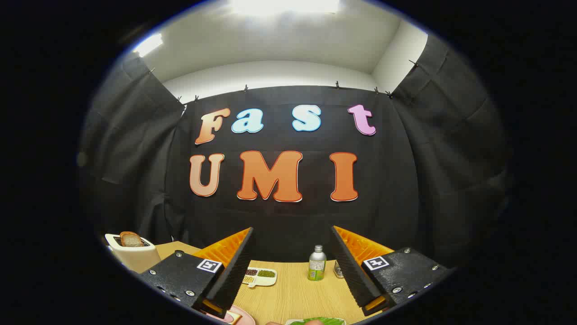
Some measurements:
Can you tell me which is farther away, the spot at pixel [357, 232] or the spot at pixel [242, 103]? the spot at pixel [242, 103]
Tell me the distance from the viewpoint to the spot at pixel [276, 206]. about 75.0 cm
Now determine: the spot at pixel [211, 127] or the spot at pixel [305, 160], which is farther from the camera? the spot at pixel [211, 127]
